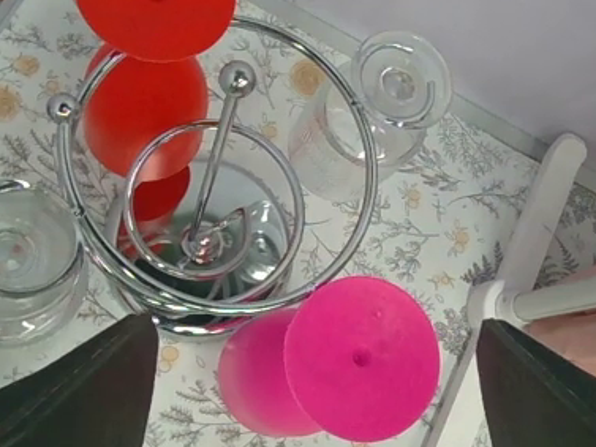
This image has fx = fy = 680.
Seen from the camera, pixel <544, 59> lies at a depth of 562mm.
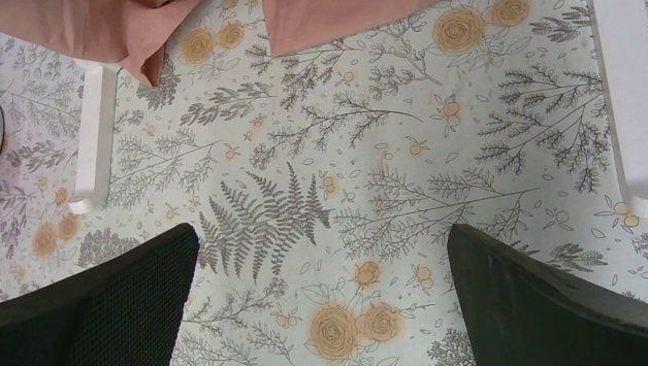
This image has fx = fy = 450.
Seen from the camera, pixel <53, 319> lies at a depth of 75mm.
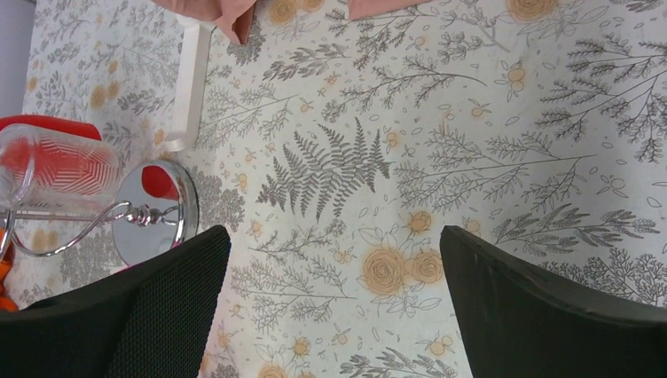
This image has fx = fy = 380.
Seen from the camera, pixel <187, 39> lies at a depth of 486mm.
